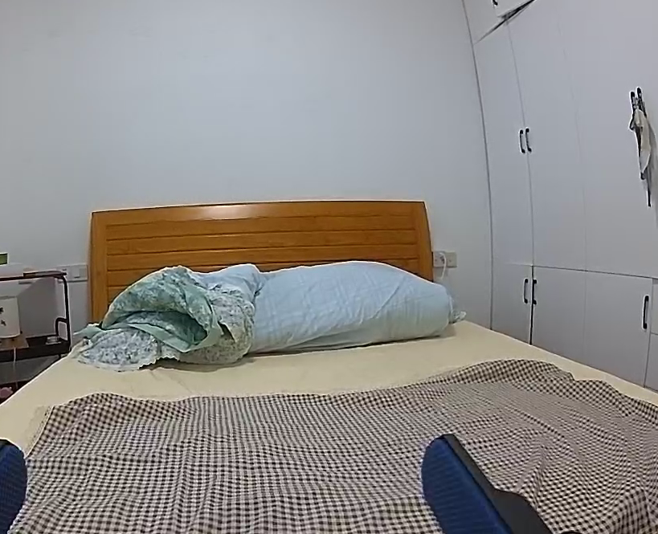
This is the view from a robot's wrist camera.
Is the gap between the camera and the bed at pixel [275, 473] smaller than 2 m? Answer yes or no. yes
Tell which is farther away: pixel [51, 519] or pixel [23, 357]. pixel [23, 357]
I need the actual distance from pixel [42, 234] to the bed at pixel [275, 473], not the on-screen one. 2.03 m
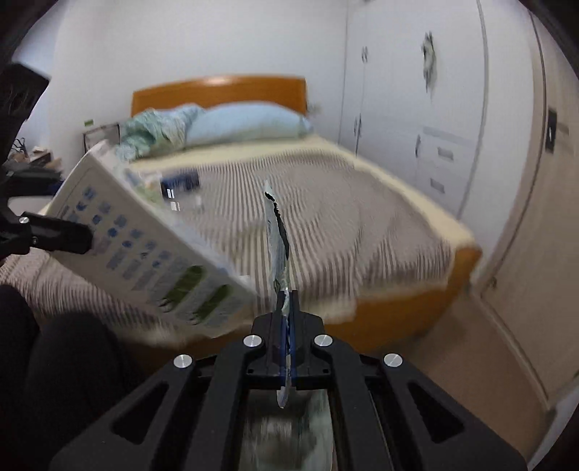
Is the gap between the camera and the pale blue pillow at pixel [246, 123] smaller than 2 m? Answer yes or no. yes
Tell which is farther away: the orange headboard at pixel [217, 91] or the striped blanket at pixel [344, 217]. the orange headboard
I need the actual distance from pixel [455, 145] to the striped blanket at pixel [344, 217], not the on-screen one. 0.98 m
